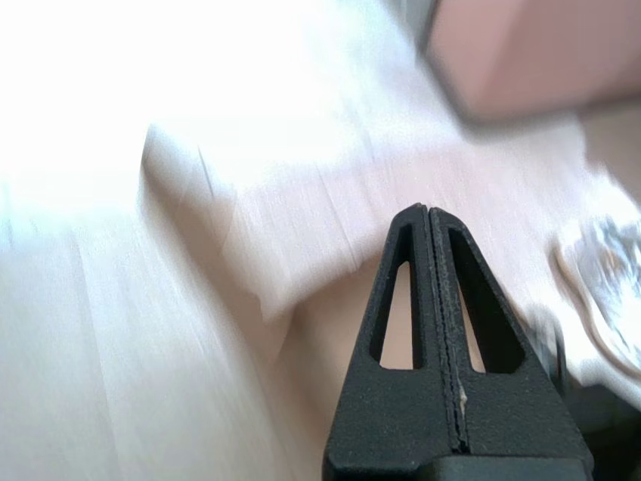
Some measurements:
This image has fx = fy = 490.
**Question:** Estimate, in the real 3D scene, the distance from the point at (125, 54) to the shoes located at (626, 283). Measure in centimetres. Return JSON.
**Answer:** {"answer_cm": 112.7}

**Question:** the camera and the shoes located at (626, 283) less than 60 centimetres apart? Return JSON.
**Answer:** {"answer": false}

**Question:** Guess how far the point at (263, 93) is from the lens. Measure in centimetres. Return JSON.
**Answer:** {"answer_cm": 107.0}

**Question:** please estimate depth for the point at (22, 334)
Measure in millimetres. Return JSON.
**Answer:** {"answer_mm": 796}

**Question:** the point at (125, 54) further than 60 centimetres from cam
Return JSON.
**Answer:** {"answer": true}

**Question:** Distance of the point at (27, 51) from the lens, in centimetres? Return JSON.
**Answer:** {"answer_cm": 112.8}

